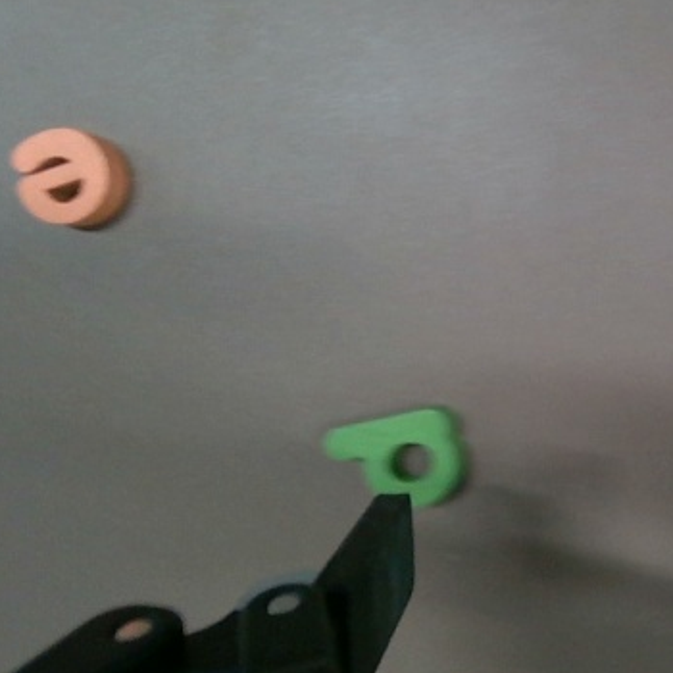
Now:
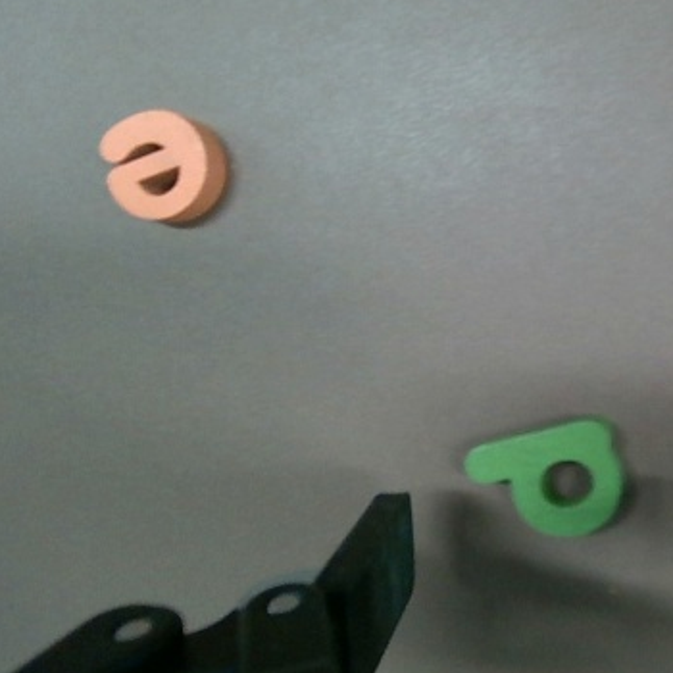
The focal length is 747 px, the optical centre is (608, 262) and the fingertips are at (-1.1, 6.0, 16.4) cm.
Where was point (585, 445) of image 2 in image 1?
[427, 430]
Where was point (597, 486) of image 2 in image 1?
[437, 465]
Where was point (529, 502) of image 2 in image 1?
[377, 478]
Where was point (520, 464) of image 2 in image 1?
[369, 445]
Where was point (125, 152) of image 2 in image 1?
[34, 164]
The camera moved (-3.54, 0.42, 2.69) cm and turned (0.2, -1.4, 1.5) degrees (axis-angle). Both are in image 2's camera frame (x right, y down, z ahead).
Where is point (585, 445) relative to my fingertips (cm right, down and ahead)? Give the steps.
Match in image 1: (427, 430)
Lens distortion: small
Corrected for the turn = (427, 430) rotated by (-0.2, 1.4, -1.5) degrees = (451, 436)
Shift in x = 451 - 585 = -134 px
Pixels from centre = 451 - 608 = -157 px
Depth = (focal length × move right - pixels from centre × move ahead) / shift = (747 × (-3.54) - (-157) × 2.69) / (-134) = (-2644.38 - (-422.33)) / (-134) = -2222.05 / (-134) = 16.6 cm
Right of the camera = (x - centre x) × depth / focal length = (585 - 608) × 16.6 / 747 = -0.5 cm
Down from the camera = (y - centre y) × depth / focal length = (445 - 262) × 16.6 / 747 = 4.1 cm
From the fingertips = (right, down, depth) - fingertips = (-0.5, 4.1, 16.6) - (-1.1, 6.0, 16.4) = (0.6, -1.9, 0.2) cm
Would the fingertips close on that exact spot? no
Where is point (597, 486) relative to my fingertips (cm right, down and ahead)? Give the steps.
Match in image 1: (437, 465)
Lens distortion: small
Corrected for the turn = (437, 465) rotated by (-0.2, 1.4, -1.5) degrees = (461, 471)
Shift in x = 461 - 597 = -136 px
Pixels from centre = 461 - 608 = -147 px
Depth = (focal length × move right - pixels from centre × move ahead) / shift = (747 × (-3.54) - (-147) × 2.69) / (-136) = (-2644.38 - (-395.43)) / (-136) = -2248.95 / (-136) = 16.5 cm
Right of the camera = (x - centre x) × depth / focal length = (597 - 608) × 16.5 / 747 = -0.2 cm
Down from the camera = (y - centre y) × depth / focal length = (486 - 262) × 16.5 / 747 = 4.9 cm
From the fingertips = (right, down, depth) - fingertips = (-0.2, 4.9, 16.5) - (-1.1, 6.0, 16.4) = (0.9, -1.1, 0.1) cm
Would the fingertips close on that exact spot? yes
